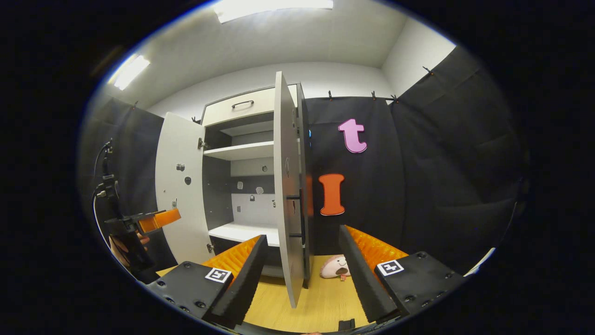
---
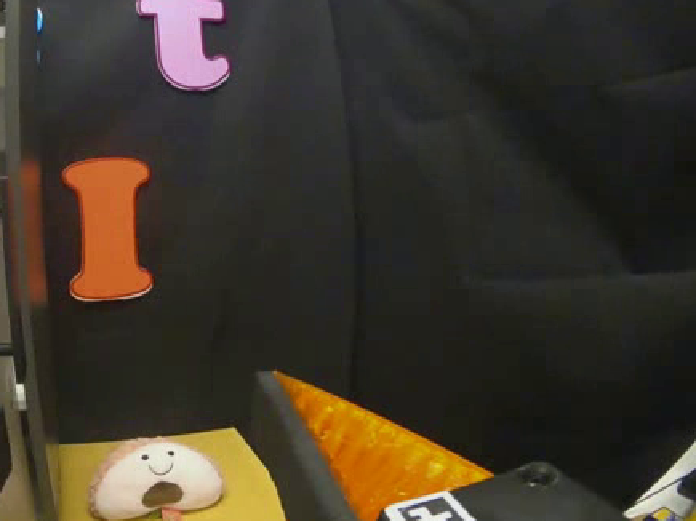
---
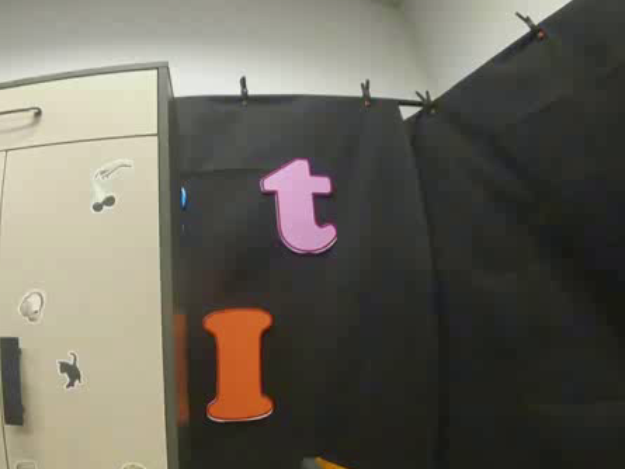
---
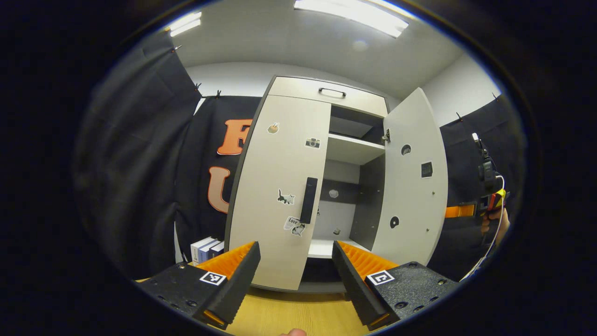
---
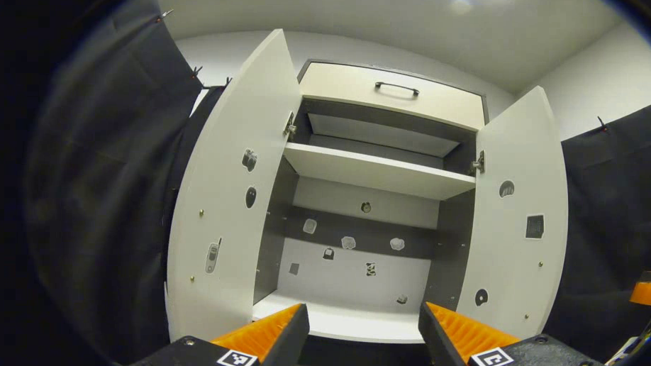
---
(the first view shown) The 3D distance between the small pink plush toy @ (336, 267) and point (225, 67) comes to 297.7 centimeters.
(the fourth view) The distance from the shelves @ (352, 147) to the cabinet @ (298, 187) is 26.9 centimeters.
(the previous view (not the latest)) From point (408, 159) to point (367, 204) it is 31.4 centimeters.
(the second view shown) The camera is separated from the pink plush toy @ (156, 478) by 87.7 centimeters.
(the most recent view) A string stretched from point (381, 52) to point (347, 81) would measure 135.4 centimeters.
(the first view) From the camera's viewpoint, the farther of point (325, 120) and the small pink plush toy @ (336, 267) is point (325, 120).
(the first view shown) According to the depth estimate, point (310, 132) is 121.8 centimeters from the camera.
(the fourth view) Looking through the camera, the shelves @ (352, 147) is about 52.5 centimeters away.
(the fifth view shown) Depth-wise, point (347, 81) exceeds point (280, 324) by 24.5 centimeters.
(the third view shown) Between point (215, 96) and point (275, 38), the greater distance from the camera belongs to point (275, 38).
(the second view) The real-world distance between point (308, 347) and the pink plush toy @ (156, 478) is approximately 61.6 centimeters.
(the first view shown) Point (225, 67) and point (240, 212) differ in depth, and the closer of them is point (240, 212).
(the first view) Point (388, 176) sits 111.3 centimeters from the camera.
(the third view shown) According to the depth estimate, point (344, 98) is 165.9 centimeters from the camera.
